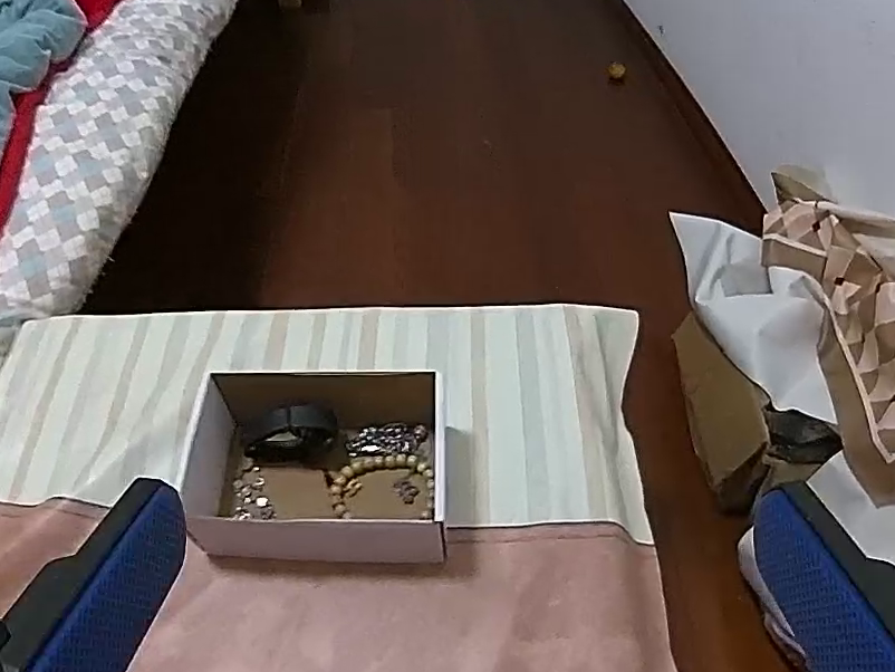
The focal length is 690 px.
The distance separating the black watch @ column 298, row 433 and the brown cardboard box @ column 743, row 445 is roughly 58 centimetres.
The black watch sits 53 centimetres from the camera.
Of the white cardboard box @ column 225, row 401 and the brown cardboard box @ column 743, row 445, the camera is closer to the white cardboard box.
